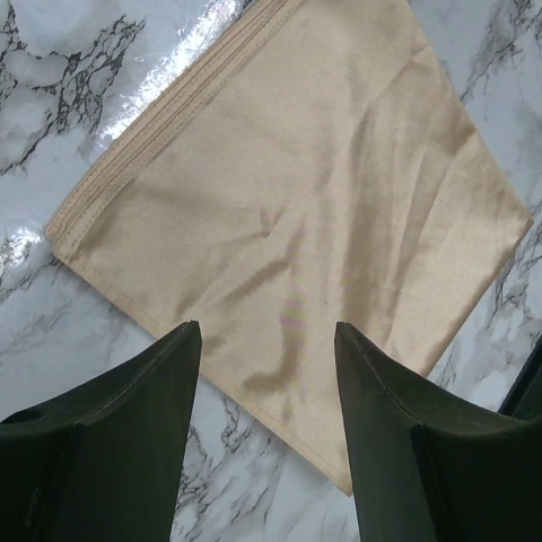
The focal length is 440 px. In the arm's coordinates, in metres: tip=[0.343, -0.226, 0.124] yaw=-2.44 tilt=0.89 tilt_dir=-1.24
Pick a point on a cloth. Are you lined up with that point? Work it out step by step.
Cloth: pixel (311, 183)
Spot straight below the gripper: (193, 299)
Error right in the image ~ 0.072 m
Error up in the image ~ 0.067 m
Image right, in the arm's axes = (cos(yaw), sin(yaw)) = (cos(-2.44), sin(-2.44)) = (-0.764, -0.645)
Image up, in the arm's axes = (-sin(yaw), cos(yaw)) = (0.645, -0.764)
Move = error right * image right + error up * image up = 0.072 * (-0.764, -0.645) + 0.067 * (0.645, -0.764) = (-0.012, -0.098) m
New position = tip + move = (0.343, -0.226) + (-0.012, -0.098) = (0.331, -0.324) m
Distance to move = sqrt((-0.012)**2 + (-0.098)**2) = 0.099 m
Lined up (within 0.02 m)? 0.099 >= 0.02, so no
